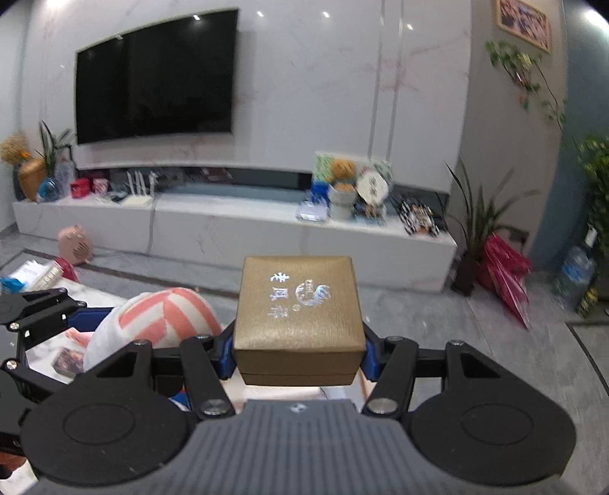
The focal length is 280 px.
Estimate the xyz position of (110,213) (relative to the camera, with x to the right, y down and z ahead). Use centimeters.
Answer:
(-114.5, -26.2, 144.6)

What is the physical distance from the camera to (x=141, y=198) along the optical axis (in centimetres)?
151.2

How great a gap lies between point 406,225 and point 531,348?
0.948 meters

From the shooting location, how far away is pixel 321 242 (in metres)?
1.372

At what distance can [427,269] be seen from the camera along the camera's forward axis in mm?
1360

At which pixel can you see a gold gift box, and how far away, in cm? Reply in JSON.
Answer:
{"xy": [297, 316], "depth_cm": 11.0}

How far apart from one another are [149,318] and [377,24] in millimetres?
1557

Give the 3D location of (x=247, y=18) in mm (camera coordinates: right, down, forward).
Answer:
(-269, -1239, 1081)

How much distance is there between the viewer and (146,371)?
7.0cm

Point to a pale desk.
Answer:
(46, 343)

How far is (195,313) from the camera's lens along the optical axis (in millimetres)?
145

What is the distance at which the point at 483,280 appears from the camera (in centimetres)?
143.8

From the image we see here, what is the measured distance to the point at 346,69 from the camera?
1.180m

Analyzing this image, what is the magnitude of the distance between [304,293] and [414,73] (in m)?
1.493

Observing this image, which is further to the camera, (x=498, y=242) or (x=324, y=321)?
(x=498, y=242)

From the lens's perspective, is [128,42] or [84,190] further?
[84,190]

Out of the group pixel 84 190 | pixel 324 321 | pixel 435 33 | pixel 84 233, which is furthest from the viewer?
pixel 84 190

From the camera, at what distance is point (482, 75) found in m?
1.055

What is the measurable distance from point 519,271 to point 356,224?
3.800 feet
